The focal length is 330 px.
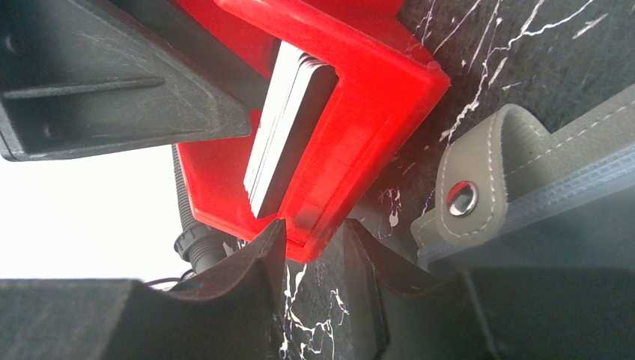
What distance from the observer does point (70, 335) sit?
0.030 m

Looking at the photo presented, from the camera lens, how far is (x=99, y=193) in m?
0.594

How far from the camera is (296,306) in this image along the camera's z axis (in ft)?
0.876

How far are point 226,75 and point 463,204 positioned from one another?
129 mm

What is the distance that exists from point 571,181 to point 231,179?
14.6cm

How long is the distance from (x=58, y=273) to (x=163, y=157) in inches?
12.77

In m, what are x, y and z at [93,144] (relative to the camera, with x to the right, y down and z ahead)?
(-0.086, -0.015, 0.123)

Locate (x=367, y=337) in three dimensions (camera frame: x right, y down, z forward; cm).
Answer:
(1.0, 3.1, 6.5)

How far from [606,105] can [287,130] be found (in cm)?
8.8

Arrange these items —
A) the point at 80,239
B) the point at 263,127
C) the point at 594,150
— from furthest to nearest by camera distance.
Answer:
the point at 80,239
the point at 263,127
the point at 594,150

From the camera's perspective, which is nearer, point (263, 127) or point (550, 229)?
point (550, 229)

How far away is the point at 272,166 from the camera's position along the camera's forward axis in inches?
5.07

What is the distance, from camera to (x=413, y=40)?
121mm

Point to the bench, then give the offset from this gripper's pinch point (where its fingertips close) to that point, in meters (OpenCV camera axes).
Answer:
(524, 45), offset (0.062, -0.059, -0.055)

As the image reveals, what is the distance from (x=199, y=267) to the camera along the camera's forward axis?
40.6cm

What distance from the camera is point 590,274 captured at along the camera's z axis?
34mm

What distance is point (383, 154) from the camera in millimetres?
114

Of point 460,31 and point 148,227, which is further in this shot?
point 148,227

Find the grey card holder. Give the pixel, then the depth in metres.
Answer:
[517, 161], 0.097 metres
